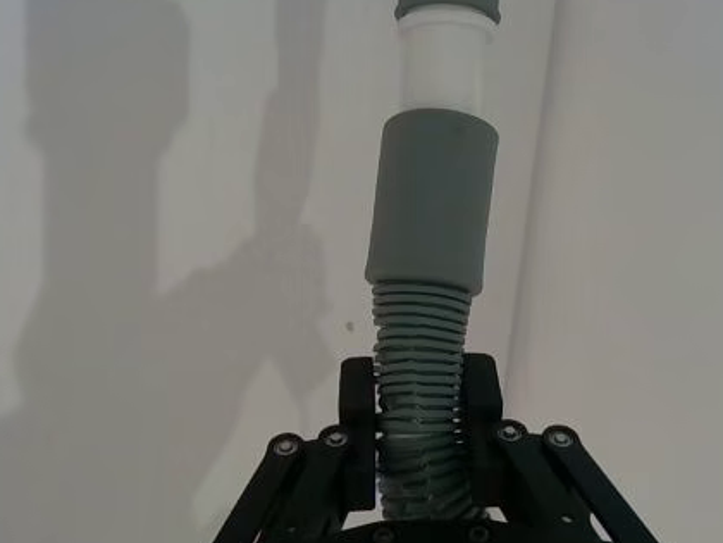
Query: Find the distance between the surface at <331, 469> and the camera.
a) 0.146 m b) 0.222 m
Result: a
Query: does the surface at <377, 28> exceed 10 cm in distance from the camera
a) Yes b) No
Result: a
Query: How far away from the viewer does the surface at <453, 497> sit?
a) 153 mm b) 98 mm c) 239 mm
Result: a
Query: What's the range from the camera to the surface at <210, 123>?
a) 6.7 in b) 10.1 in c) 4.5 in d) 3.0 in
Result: b
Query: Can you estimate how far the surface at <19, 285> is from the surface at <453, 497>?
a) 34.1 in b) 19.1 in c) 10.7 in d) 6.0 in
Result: d
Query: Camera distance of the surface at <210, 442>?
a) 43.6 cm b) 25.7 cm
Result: b
